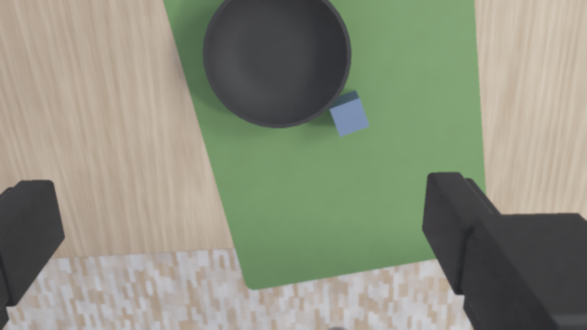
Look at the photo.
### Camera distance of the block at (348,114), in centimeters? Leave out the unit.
37.6

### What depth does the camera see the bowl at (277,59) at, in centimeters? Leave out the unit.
37.9

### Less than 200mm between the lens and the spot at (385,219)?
no

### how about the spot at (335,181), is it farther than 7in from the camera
yes

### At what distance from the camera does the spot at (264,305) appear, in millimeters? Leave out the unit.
1230

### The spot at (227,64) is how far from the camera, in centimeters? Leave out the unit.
37.5

